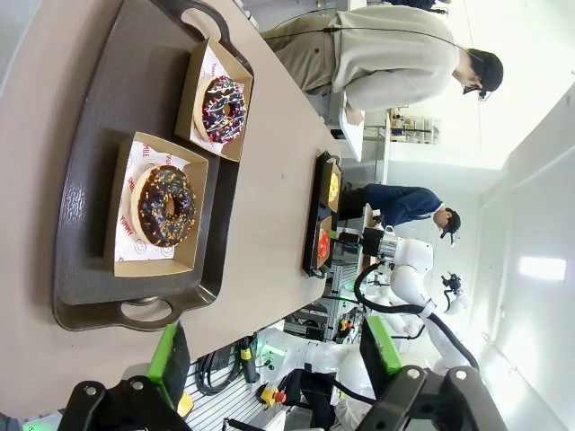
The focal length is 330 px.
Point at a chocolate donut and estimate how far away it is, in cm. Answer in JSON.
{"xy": [163, 195], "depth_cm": 33.3}
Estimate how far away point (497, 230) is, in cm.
365.9
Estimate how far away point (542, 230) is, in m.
2.438
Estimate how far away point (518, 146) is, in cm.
314.8
